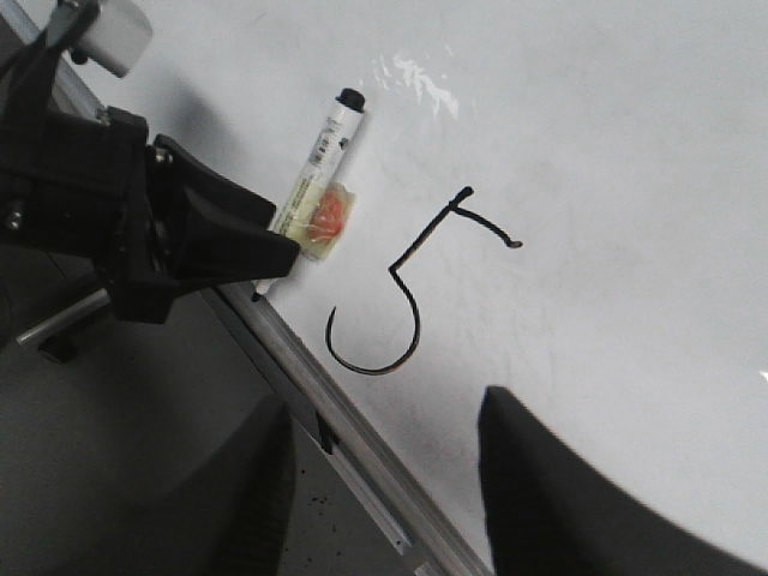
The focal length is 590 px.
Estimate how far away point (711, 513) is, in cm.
23.9
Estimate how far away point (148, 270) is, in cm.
22.7
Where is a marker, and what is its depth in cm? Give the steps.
Position in the image: (334, 138)
Opposite edges: (293, 239), (364, 98)
Span in pixels = √((364 - 293)² + (239 - 98)²) = 158 px
Actual span ≈ 8.3 cm
Depth = focal length · actual span / span in pixels = 590 · 8.3 / 158 = 31.0 cm
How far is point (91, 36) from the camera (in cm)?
22.8
